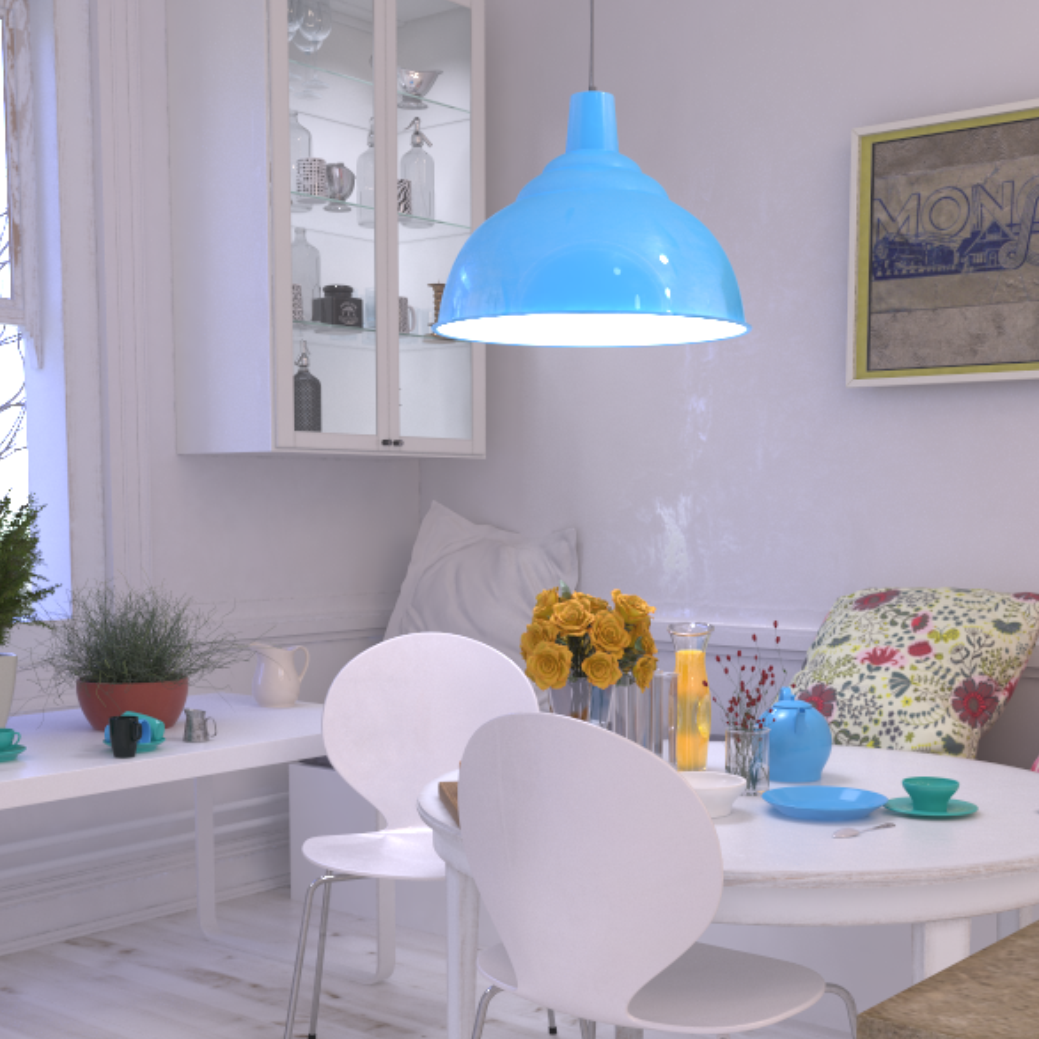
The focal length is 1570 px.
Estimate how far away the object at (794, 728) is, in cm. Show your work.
Edge pixels: (788, 685), (798, 783)
Real size: about 17.2 cm
Apparent size = sqrt((798 - 788)^2 + (783 - 685)^2) = 99 px
Depth = focal length * real size / apparent size = 1570 * 17.2 / 99 = 272.8 cm
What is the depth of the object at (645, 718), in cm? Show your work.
Edge pixels: (671, 672), (671, 765)
Real size: about 16.2 cm
Apparent size = 765 - 672 = 93 px
Depth = focal length * real size / apparent size = 1570 * 16.2 / 93 = 273.5 cm
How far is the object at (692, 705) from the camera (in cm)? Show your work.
Edge pixels: (690, 622), (689, 771)
Real size: about 26.6 cm
Apparent size = sqrt((690 - 689)^2 + (771 - 622)^2) = 149 px
Depth = focal length * real size / apparent size = 1570 * 26.6 / 149 = 280.3 cm
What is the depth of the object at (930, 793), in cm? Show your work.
Edge pixels: (901, 782), (958, 787)
Real size: about 8.8 cm
Apparent size = sqrt((958 - 901)^2 + (787 - 782)^2) = 57 px
Depth = focal length * real size / apparent size = 1570 * 8.8 / 57 = 242.4 cm
